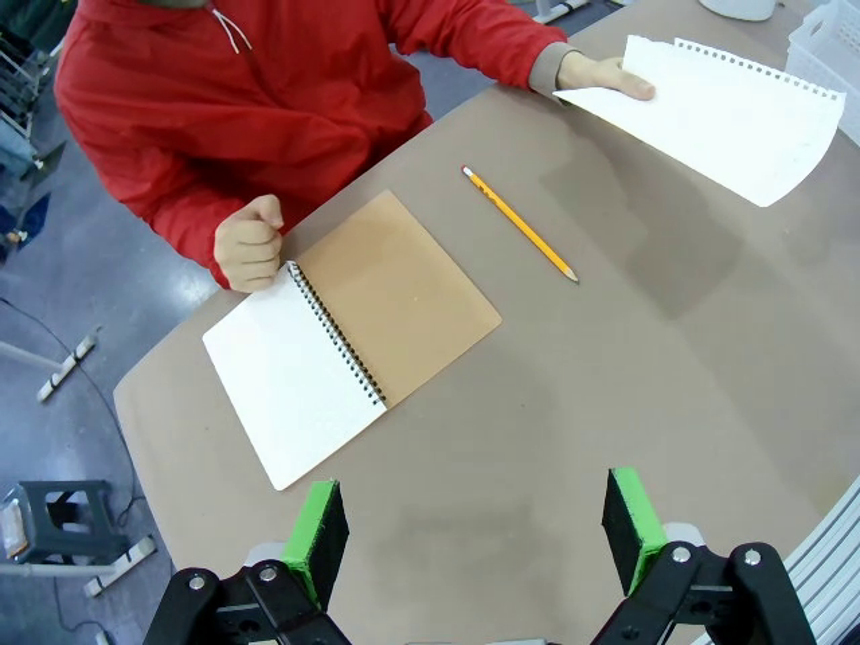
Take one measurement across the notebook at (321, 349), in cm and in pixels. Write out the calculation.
Physical span ≈ 28.2 cm
Edges: (237, 415), (445, 254)
Span in the image = √((445 - 237)² + (415 - 254)²) = 263 px
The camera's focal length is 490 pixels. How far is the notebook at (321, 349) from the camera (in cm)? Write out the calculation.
Distance = focal length × physical span / span in the image = 490 × 28.2 / 263 = 52.5 cm
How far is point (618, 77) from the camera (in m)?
0.378
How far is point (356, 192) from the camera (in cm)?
54.6
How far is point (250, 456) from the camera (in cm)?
48.1
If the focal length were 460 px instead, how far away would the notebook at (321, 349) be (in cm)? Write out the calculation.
Distance = focal length × physical span / span in the image = 460 × 28.2 / 263 = 49.3 cm
